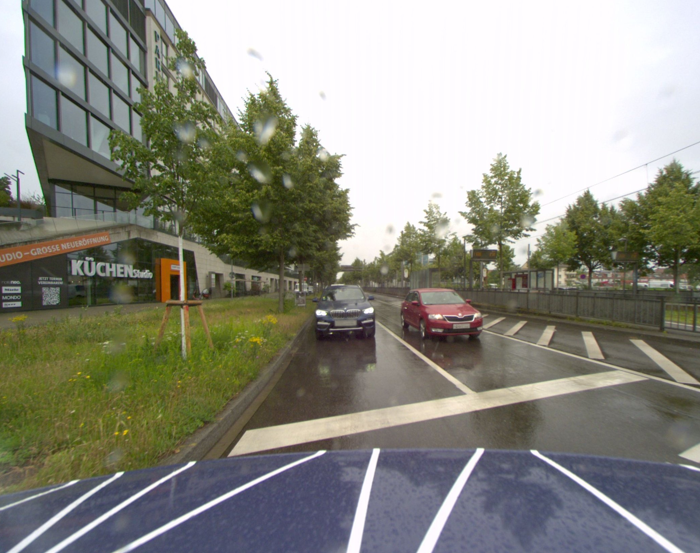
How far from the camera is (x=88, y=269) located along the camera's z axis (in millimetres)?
21776

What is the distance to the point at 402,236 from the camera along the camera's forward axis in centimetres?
4115

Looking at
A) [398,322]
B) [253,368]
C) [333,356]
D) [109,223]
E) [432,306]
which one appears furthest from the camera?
[109,223]

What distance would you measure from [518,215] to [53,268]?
2600 centimetres

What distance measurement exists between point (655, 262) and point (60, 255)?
49.0m

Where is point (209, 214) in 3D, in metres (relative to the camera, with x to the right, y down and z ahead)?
(-2.39, -1.06, 5.67)

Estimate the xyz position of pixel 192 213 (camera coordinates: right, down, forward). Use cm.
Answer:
(-254, -101, 539)

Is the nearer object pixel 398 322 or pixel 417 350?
pixel 417 350

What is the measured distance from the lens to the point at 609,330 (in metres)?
8.55

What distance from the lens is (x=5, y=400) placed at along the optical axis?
3986mm

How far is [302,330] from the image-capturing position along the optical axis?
11643 mm

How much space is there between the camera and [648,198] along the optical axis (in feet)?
90.3

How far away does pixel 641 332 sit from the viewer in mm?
8046

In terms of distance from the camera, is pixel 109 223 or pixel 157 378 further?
pixel 109 223

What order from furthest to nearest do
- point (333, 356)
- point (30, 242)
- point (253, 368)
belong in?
point (30, 242) > point (333, 356) > point (253, 368)

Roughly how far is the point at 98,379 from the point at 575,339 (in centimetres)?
1067

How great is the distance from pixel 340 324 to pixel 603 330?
320 inches

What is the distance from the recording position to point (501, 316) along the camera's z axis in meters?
13.8

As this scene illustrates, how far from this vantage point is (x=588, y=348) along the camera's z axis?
278 inches

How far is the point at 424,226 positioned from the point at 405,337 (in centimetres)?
1883

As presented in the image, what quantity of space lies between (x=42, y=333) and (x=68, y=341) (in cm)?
237

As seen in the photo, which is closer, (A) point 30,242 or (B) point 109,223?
(A) point 30,242

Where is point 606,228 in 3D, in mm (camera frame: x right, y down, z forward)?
(33672, -6272, 37698)
